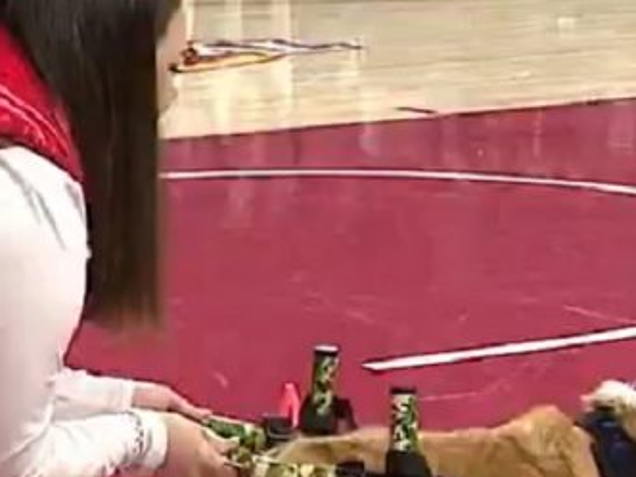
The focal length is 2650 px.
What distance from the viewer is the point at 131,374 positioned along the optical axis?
617 cm

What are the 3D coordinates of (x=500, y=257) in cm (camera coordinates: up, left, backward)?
(-5, -51, -736)

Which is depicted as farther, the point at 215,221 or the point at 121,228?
the point at 215,221

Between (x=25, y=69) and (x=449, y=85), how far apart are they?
7.31 meters

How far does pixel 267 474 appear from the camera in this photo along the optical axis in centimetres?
385

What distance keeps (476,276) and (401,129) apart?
260 cm

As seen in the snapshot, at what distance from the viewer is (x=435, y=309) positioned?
6.74m

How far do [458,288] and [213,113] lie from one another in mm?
3407

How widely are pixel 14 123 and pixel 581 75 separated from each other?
769 cm

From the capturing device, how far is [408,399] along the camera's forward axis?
153 inches

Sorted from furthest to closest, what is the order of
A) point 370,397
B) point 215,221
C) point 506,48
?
point 506,48 > point 215,221 > point 370,397

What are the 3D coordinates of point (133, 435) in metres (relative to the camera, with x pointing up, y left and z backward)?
(-0.28, 0.26, -3.79)

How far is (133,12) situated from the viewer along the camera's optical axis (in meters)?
3.57

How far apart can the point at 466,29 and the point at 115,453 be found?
9.22 meters

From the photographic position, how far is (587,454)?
161 inches

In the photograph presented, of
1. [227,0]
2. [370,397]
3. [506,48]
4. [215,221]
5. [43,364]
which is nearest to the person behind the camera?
[43,364]

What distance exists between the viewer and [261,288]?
6.96m

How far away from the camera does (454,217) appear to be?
796cm

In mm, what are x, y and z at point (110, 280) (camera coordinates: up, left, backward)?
(-58, 287, -3665)

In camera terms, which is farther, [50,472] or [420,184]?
[420,184]

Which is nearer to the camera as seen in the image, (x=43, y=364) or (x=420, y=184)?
(x=43, y=364)

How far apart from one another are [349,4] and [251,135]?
454 centimetres

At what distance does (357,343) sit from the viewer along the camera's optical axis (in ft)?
20.8
